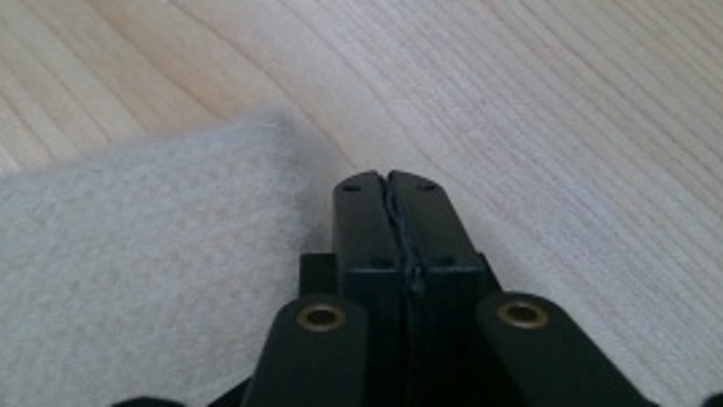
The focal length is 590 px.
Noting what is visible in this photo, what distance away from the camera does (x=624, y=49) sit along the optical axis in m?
0.14

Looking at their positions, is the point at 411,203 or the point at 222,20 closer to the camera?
the point at 411,203

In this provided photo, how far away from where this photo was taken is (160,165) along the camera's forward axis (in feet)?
0.41

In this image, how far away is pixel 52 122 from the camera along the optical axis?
0.13 meters

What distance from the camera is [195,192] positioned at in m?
0.12

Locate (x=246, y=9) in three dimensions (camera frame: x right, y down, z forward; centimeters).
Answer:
(-2.7, -4.6, 13.7)

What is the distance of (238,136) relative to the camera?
0.413 ft

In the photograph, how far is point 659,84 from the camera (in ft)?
0.45

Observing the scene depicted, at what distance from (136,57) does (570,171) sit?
10.1cm

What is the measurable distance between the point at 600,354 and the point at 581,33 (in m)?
0.10

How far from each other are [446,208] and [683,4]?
0.10 meters

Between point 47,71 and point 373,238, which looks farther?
point 47,71

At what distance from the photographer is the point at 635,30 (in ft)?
0.46

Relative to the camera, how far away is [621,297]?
0.12 metres

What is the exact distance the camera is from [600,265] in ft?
0.41

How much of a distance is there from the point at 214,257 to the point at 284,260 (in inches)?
0.46

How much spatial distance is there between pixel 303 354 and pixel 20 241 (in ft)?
0.28

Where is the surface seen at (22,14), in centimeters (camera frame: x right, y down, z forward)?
(-8.1, -4.5, 13.4)

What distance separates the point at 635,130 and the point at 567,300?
4.2 centimetres

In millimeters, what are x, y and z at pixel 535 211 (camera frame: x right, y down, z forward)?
(37, 2, 127)
